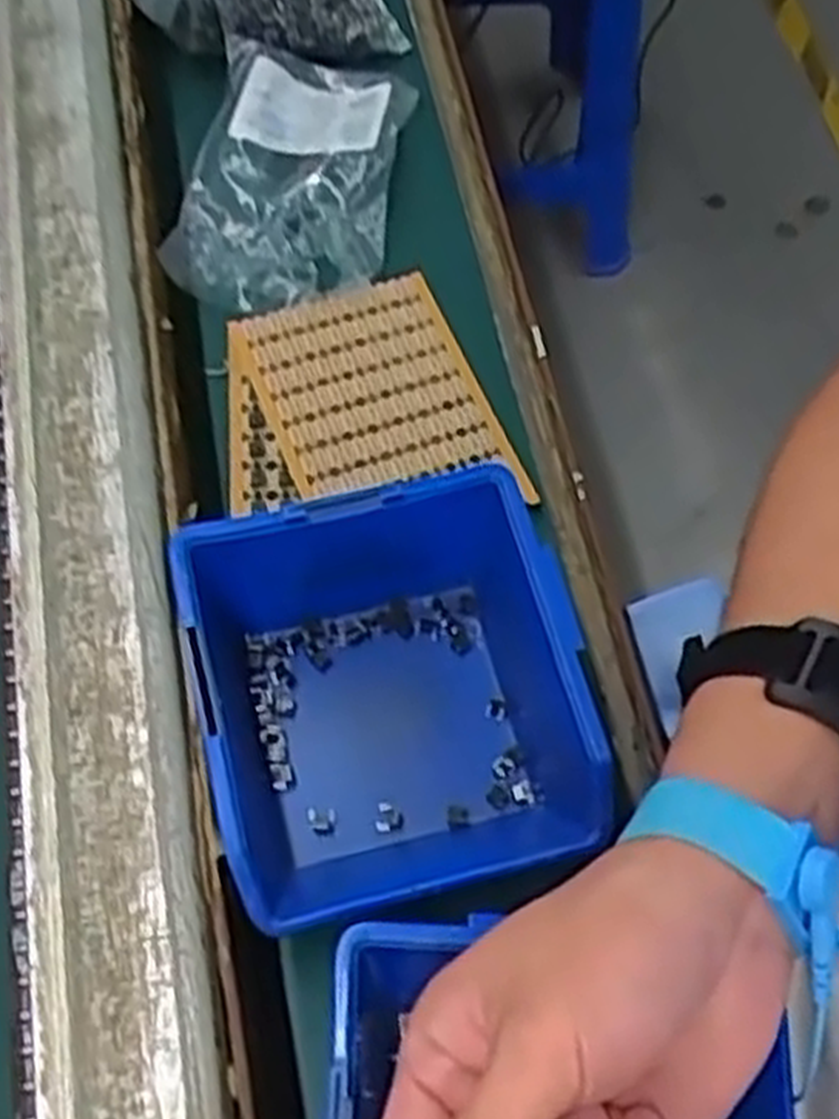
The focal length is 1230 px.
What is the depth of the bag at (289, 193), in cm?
56.9
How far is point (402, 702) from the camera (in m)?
0.383
